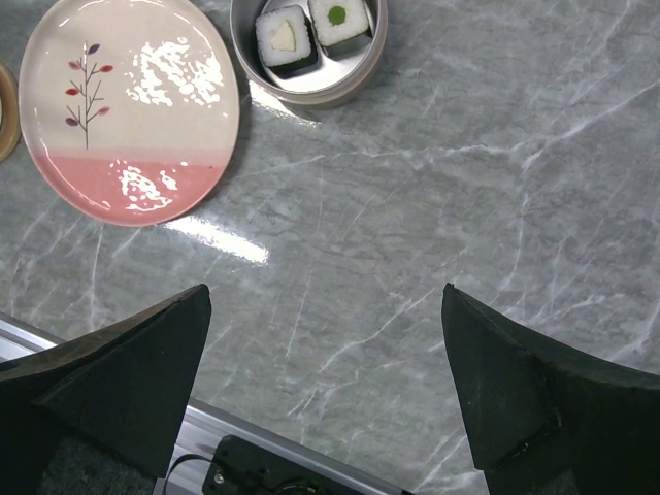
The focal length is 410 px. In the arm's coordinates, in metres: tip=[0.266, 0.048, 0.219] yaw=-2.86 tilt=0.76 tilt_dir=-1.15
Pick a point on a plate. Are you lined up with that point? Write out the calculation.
Plate: pixel (129, 90)
Going straight down, the gripper lands at: (365, 236)
Offset right in the image ≈ -0.209 m
Offset up in the image ≈ 0.127 m
Image right, in the arm's axes = (cos(yaw), sin(yaw)) = (cos(-2.86), sin(-2.86)) = (-0.961, -0.278)
Image up, in the arm's axes = (-sin(yaw), cos(yaw)) = (0.278, -0.961)
Move = offset right × image right + offset up × image up = -0.209 × (-0.961, -0.278) + 0.127 × (0.278, -0.961) = (0.236, -0.064) m
New position = tip + move = (0.266, 0.048) + (0.236, -0.064) = (0.502, -0.016) m
Distance to move = √(0.236² + (-0.064)²) = 0.245 m
Lined up (within 0.02 m)? 0.245 ≥ 0.02, so no
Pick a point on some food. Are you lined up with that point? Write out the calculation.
Food: pixel (283, 31)
Going straight down, the gripper lands at: (365, 236)
Offset right in the image ≈ -0.063 m
Offset up in the image ≈ 0.161 m
Image right, in the arm's axes = (cos(yaw), sin(yaw)) = (cos(-2.86), sin(-2.86)) = (-0.961, -0.278)
Image up, in the arm's axes = (-sin(yaw), cos(yaw)) = (0.278, -0.961)
Move = offset right × image right + offset up × image up = -0.063 × (-0.961, -0.278) + 0.161 × (0.278, -0.961) = (0.105, -0.137) m
New position = tip + move = (0.266, 0.048) + (0.105, -0.137) = (0.371, -0.089) m
Distance to move = √(0.105² + (-0.137)²) = 0.173 m
Lined up (within 0.02 m)? 0.173 ≥ 0.02, so no
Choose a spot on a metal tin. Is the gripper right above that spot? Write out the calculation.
Metal tin: pixel (358, 66)
Going straight down, the gripper lands at: (365, 236)
Offset right in the image ≈ -0.003 m
Offset up in the image ≈ 0.127 m
Image right, in the arm's axes = (cos(yaw), sin(yaw)) = (cos(-2.86), sin(-2.86)) = (-0.961, -0.278)
Image up, in the arm's axes = (-sin(yaw), cos(yaw)) = (0.278, -0.961)
Move = offset right × image right + offset up × image up = -0.003 × (-0.961, -0.278) + 0.127 × (0.278, -0.961) = (0.038, -0.121) m
New position = tip + move = (0.266, 0.048) + (0.038, -0.121) = (0.304, -0.073) m
Distance to move = √(0.038² + (-0.121)²) = 0.127 m
Lined up (within 0.02 m)? 0.127 ≥ 0.02, so no
